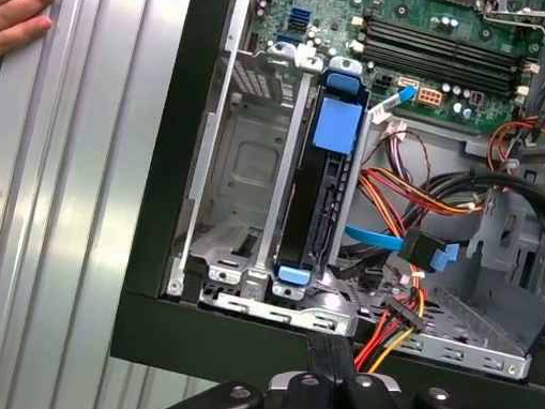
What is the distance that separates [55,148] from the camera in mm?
392

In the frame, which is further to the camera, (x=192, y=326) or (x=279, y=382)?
(x=192, y=326)

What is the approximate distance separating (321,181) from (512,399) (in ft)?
0.493

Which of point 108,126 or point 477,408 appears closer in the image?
point 477,408

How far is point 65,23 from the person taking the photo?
38.2 centimetres

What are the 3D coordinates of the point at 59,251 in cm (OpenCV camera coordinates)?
(-19.5, 4.2, 40.1)

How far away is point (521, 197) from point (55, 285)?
411 mm

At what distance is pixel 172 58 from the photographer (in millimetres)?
381

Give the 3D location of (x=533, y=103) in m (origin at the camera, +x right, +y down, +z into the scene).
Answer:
(0.223, -0.086, 0.344)

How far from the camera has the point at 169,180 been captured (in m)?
0.212

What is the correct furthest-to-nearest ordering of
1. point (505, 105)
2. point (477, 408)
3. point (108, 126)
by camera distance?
point (108, 126) > point (505, 105) > point (477, 408)

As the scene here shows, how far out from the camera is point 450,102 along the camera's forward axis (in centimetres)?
35.3

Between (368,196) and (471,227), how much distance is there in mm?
123

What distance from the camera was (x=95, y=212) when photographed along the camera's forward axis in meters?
0.396

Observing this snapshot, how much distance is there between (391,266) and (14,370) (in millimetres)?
364

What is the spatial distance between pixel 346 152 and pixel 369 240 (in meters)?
0.073

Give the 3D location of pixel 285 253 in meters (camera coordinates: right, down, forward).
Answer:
(0.007, 0.026, 0.233)

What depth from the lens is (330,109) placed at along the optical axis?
0.221m

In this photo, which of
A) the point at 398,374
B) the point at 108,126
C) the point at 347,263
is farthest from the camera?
the point at 108,126

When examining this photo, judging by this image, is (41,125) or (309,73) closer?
(309,73)

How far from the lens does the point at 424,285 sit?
0.382 meters

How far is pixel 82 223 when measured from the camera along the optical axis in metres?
0.397

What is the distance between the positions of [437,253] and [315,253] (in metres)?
0.078
